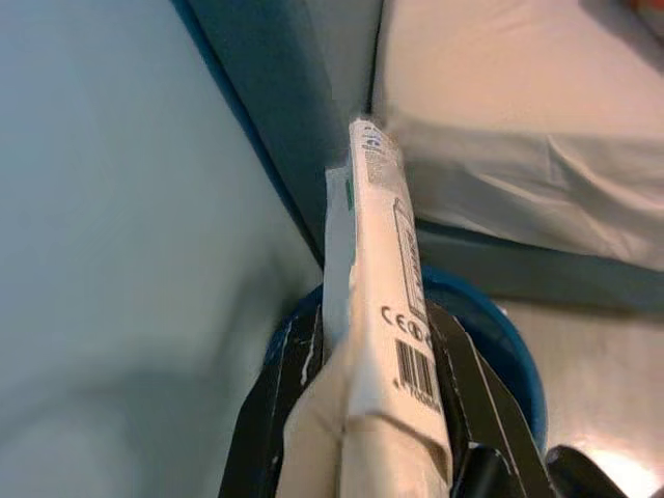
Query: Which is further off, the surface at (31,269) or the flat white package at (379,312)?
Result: The surface at (31,269) is farther.
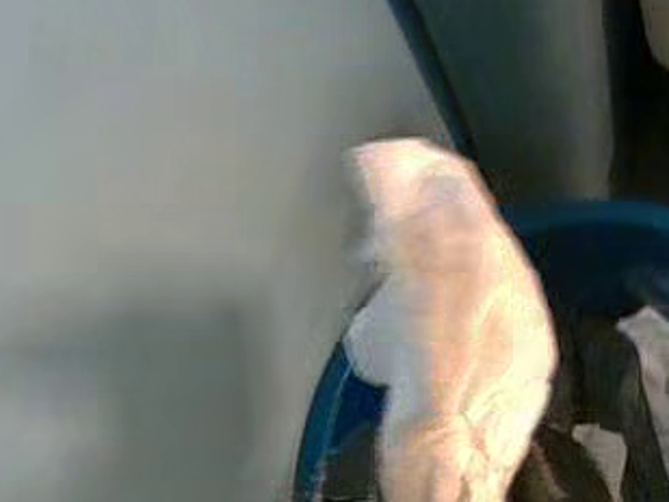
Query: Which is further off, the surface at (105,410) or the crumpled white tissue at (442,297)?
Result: The surface at (105,410) is farther.
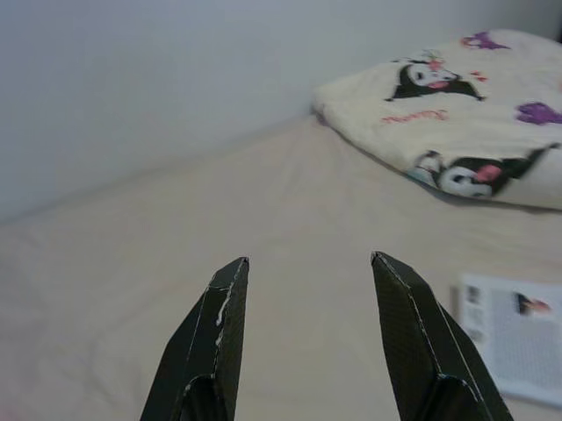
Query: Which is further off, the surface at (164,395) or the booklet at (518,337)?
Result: The booklet at (518,337) is farther.
